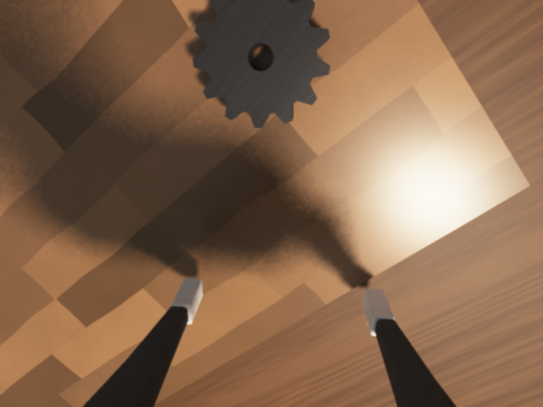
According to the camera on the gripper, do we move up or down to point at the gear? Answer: Up.
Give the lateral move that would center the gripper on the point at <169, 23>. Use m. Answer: Left: 0.040 m.
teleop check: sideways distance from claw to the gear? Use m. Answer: Left: 0.014 m.
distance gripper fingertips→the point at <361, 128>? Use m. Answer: Approximately 0.073 m.
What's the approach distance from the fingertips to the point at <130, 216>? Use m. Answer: Approximately 0.011 m.
